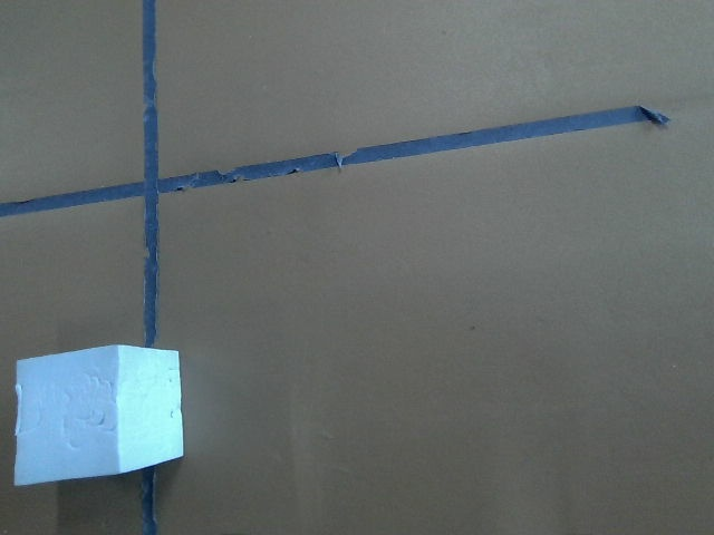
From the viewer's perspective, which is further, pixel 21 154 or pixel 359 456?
pixel 21 154

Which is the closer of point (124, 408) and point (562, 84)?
point (124, 408)

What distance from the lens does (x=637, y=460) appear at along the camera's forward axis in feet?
0.866

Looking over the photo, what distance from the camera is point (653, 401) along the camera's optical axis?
0.880 feet

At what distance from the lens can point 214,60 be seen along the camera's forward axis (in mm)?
352

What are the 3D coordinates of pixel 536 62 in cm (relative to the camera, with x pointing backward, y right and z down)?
(-31.5, 10.8, -12.4)

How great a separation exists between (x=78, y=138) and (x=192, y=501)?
0.251 metres

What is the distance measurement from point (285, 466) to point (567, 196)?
0.222m

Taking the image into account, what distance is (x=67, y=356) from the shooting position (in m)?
0.259

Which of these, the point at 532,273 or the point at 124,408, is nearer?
the point at 124,408

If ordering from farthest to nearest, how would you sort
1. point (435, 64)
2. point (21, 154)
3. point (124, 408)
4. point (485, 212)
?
1. point (21, 154)
2. point (435, 64)
3. point (485, 212)
4. point (124, 408)

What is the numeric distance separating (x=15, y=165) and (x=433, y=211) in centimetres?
29.3

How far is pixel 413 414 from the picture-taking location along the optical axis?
0.286 metres

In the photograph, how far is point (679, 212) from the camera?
0.285 meters

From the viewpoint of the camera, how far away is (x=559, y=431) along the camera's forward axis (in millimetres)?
273

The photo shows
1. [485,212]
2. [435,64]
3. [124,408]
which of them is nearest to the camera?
[124,408]

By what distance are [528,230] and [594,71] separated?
106 millimetres

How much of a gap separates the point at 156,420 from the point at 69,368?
5.2 cm

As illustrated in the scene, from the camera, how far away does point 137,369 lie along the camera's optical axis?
268mm

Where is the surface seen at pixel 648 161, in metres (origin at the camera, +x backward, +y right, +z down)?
(-0.293, 0.165, -0.060)

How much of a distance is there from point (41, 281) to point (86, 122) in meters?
0.114

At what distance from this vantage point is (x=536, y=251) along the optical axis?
0.961ft

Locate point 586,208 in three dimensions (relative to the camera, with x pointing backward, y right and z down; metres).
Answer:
(-0.293, 0.129, -0.032)
